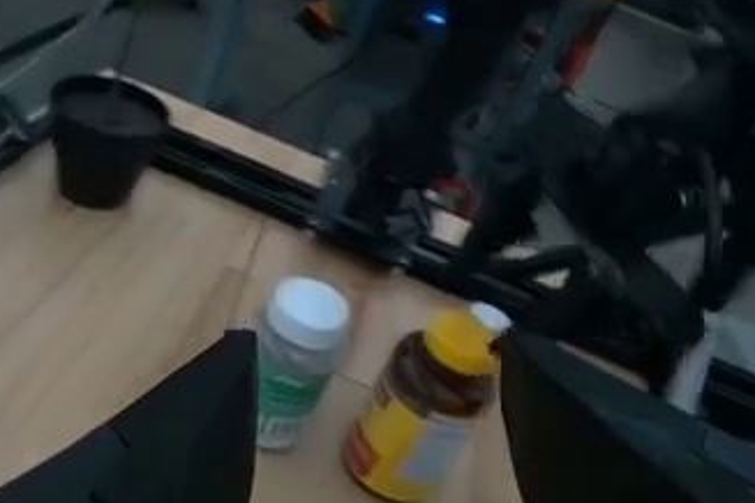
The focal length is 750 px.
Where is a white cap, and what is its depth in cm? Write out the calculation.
Location: (308, 305)
Opposite edges: (272, 295), (343, 330)
Size in the image = √((343 - 272)² + (330 - 295)²) = 79 px
True size ≈ 4.9 cm
Distance = focal length × true size / size in the image = 750 × 4.9 / 79 = 46.5 cm
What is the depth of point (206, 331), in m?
0.660
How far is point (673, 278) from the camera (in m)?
0.377
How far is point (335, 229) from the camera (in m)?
0.837
